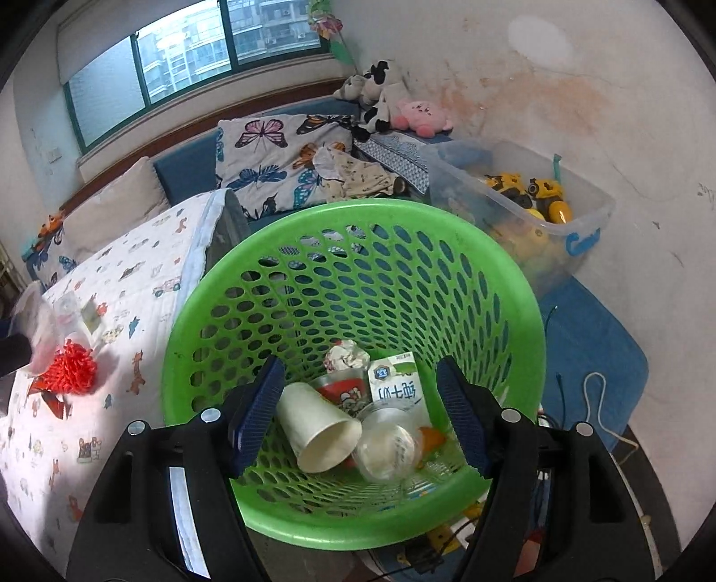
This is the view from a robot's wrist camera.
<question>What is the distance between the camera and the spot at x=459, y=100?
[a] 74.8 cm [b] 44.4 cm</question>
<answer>a</answer>
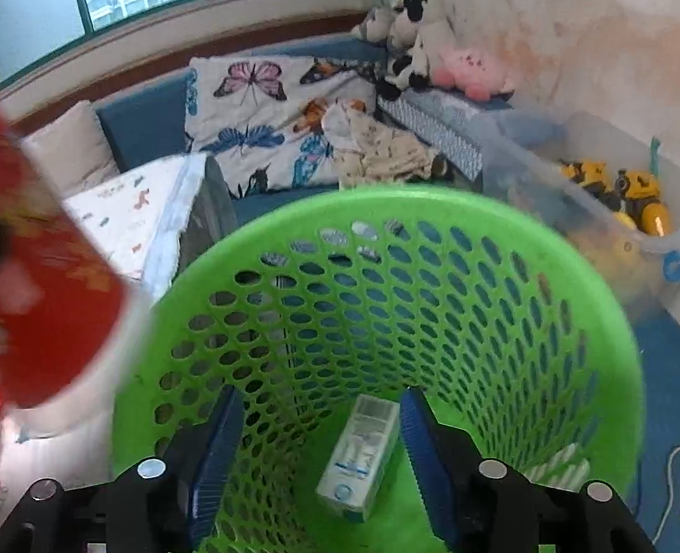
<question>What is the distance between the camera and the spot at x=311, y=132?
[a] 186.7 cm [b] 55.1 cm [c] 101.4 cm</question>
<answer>c</answer>
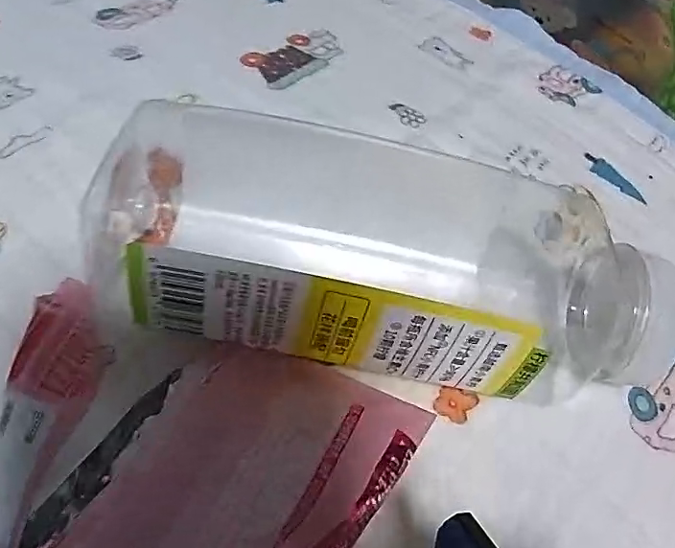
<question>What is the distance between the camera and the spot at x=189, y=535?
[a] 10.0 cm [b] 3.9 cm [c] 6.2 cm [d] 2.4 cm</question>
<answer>a</answer>
